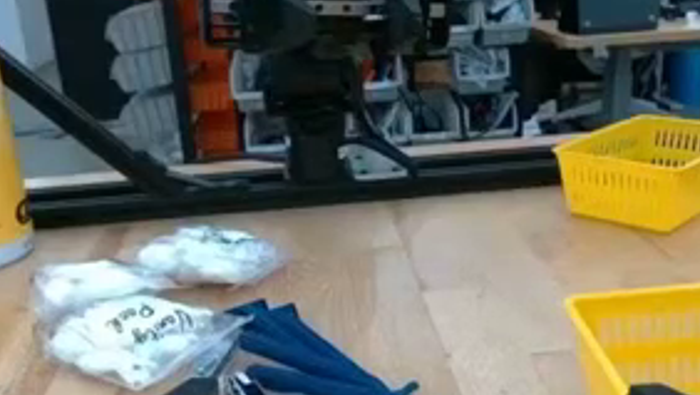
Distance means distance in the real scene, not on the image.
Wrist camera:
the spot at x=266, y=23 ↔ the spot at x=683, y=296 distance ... 31.5 centimeters
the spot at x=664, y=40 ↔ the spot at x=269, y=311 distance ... 200.8 centimeters
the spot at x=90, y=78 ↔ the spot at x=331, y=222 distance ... 364.3 centimeters
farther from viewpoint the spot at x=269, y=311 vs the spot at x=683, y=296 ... the spot at x=269, y=311
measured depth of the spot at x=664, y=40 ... 223.9 centimeters
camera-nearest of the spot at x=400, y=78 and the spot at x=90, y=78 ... the spot at x=400, y=78
